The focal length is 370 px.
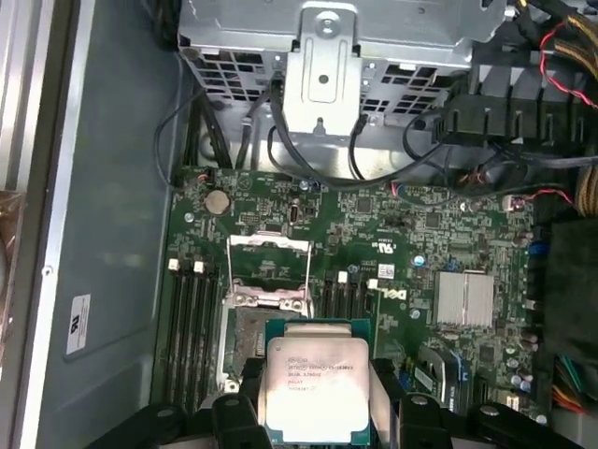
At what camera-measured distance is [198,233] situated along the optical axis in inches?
12.30

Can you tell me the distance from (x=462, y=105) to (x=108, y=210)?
0.231 m

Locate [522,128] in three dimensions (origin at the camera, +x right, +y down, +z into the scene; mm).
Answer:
(147, -65, 239)

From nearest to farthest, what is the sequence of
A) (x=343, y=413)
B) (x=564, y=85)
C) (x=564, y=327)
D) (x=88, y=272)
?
(x=343, y=413), (x=88, y=272), (x=564, y=85), (x=564, y=327)

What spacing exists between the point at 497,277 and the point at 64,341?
309 millimetres

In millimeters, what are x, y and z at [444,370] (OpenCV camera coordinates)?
(94, 91, 235)

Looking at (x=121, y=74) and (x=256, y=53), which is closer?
(x=121, y=74)

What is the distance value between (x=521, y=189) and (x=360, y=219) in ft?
0.452

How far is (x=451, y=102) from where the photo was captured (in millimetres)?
246

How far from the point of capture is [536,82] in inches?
9.37

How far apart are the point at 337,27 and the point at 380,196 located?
0.134 m

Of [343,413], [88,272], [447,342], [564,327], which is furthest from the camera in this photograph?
[447,342]

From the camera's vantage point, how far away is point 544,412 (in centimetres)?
28.9

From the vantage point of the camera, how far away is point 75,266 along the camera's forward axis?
0.192m

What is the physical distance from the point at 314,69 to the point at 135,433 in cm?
21.6

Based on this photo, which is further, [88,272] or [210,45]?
[210,45]

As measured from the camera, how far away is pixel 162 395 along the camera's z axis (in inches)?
11.88

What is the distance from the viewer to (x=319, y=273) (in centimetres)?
30.8

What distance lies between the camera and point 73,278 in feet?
0.631

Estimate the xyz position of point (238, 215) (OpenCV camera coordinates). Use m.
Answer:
(-0.049, -0.011, 0.313)

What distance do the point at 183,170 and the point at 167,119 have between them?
4.7 cm

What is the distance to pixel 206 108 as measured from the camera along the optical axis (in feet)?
1.061

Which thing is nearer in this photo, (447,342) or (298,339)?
(298,339)
